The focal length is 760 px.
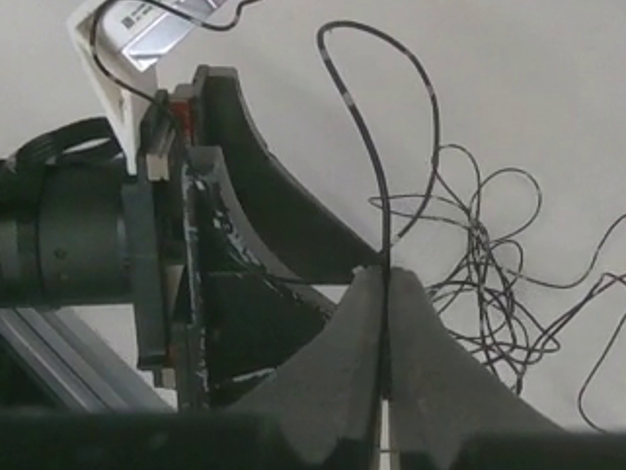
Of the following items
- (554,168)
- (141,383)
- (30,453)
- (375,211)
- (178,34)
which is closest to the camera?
(30,453)

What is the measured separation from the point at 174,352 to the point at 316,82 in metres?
0.323

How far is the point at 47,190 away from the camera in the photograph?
261 millimetres

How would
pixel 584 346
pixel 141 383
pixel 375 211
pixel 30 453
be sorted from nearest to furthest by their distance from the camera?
1. pixel 30 453
2. pixel 584 346
3. pixel 375 211
4. pixel 141 383

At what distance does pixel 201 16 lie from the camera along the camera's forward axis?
0.233m

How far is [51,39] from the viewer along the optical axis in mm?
637

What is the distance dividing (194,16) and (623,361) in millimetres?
324

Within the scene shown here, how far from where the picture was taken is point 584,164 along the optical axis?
46.2 centimetres

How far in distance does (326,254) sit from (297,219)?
0.072 ft

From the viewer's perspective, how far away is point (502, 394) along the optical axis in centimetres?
8.4

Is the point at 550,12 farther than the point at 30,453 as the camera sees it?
Yes

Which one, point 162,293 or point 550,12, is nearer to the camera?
point 162,293

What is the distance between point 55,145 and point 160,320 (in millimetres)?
72

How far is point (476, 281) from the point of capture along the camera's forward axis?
467 mm

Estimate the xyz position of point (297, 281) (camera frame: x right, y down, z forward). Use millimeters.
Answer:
(-4, 14, 246)

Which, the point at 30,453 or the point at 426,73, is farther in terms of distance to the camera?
the point at 426,73

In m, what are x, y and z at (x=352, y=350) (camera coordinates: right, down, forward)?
(0.005, 0.015, 0.100)

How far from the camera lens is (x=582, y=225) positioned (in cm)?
45.4

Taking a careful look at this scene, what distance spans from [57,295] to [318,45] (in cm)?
33.0

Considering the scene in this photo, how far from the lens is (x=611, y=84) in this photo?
0.468 m

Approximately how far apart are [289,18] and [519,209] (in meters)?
0.225

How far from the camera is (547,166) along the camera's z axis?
47.0cm

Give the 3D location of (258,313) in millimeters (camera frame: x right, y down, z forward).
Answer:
(-16, 23, 239)
